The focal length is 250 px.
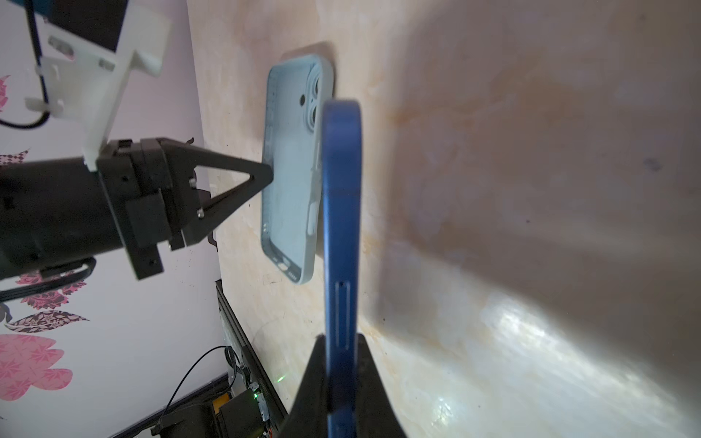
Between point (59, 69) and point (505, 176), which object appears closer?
point (505, 176)

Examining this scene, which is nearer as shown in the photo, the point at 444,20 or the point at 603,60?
the point at 603,60

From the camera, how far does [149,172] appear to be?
12.9cm

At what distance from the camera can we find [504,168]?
0.09m

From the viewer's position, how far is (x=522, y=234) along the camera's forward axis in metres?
0.09

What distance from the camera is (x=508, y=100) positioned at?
86 millimetres

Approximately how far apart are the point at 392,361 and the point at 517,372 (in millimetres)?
74

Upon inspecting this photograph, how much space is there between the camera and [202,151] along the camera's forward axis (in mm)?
168

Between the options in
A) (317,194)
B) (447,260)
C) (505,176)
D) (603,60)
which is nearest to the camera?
(603,60)

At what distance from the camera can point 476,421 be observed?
0.12m

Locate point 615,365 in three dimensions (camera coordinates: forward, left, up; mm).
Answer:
(76, -85, -46)

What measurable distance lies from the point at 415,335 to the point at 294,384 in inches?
9.10

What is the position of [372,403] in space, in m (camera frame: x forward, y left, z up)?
(0.062, -0.008, -0.046)

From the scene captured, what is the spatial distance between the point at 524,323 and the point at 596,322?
0.068ft

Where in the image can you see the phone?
(341,190)

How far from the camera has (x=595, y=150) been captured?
7.2 cm

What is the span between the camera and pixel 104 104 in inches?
5.14

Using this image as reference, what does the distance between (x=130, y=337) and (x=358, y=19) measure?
0.72m
